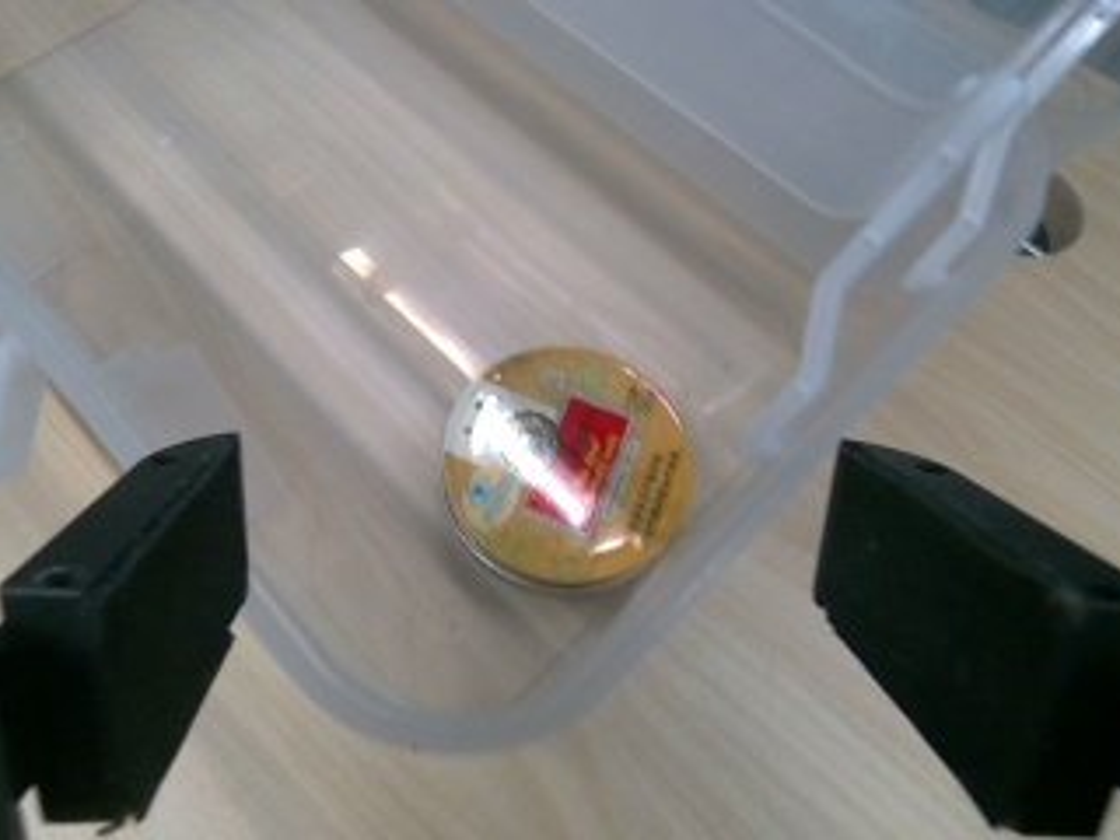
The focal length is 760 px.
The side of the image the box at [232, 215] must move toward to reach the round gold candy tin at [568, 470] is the right.
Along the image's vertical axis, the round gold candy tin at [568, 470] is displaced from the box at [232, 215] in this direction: down.
